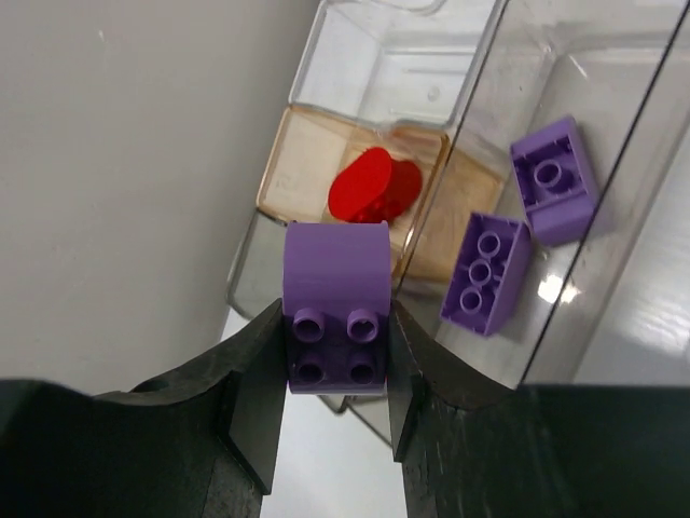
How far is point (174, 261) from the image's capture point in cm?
46.5

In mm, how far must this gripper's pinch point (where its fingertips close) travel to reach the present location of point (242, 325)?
314

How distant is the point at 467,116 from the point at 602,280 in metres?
0.10

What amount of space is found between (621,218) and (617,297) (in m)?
0.04

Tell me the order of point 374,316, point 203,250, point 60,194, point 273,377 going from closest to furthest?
point 273,377, point 374,316, point 60,194, point 203,250

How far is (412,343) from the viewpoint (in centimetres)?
10.1

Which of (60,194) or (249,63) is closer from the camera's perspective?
(60,194)

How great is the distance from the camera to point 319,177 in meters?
0.35

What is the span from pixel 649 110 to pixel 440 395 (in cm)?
20.7

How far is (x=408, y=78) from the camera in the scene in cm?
32.1

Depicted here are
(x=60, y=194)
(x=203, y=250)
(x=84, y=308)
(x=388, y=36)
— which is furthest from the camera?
(x=203, y=250)

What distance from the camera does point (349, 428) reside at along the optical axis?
0.31 metres

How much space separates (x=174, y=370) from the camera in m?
0.09

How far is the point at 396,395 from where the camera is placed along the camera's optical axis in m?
0.10

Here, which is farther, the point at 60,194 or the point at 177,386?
the point at 60,194

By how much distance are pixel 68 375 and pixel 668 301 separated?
513mm

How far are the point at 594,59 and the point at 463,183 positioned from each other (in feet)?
0.32

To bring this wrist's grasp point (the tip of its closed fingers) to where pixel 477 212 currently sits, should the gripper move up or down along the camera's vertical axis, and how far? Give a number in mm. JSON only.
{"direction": "up", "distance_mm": 43}

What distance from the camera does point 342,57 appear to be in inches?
15.18

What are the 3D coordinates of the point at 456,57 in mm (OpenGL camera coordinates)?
(71, 137, -291)

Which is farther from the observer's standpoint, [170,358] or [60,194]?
[170,358]

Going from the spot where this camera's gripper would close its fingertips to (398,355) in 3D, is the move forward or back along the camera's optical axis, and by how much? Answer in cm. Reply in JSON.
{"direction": "back", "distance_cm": 4.6}

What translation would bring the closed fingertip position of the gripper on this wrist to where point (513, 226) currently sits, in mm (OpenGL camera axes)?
(88, 34, -70)

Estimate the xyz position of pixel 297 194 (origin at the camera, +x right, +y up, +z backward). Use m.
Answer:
(-0.046, 0.049, -0.342)

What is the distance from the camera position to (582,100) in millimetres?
225

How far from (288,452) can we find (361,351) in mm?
260

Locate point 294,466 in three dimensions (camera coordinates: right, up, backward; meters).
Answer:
(-0.049, -0.173, -0.346)
